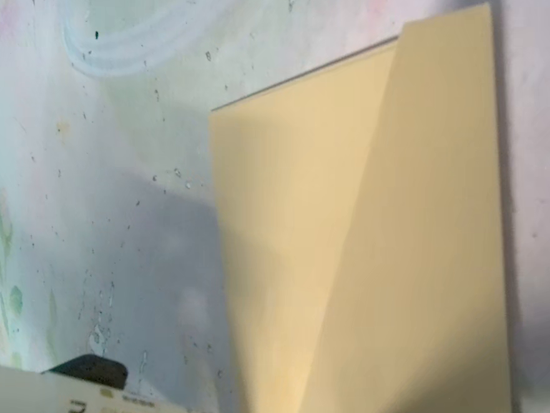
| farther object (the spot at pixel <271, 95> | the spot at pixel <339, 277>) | the spot at pixel <271, 95> |
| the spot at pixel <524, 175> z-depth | 3 inches |
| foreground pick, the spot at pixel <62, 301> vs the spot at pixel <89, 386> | the spot at pixel <89, 386> |
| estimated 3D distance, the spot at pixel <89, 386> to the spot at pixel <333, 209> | 3 inches |
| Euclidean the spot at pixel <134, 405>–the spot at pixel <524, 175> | 5 inches |
